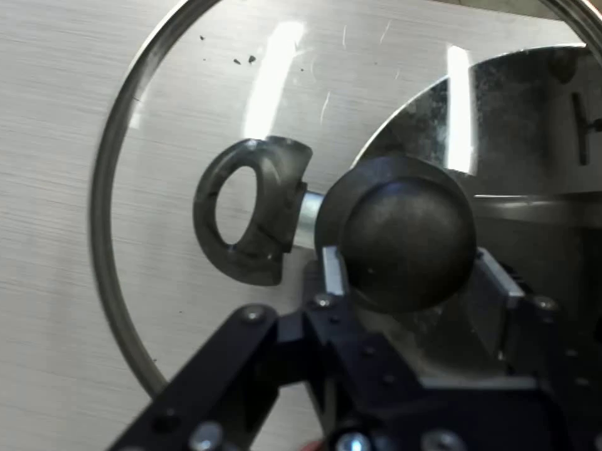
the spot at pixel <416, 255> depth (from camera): 148 millimetres
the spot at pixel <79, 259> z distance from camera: 368 millimetres
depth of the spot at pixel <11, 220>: 371 millimetres
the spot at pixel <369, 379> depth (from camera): 89 millimetres
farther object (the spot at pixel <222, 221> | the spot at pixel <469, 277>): The spot at pixel <222, 221>
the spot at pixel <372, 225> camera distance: 150 millimetres
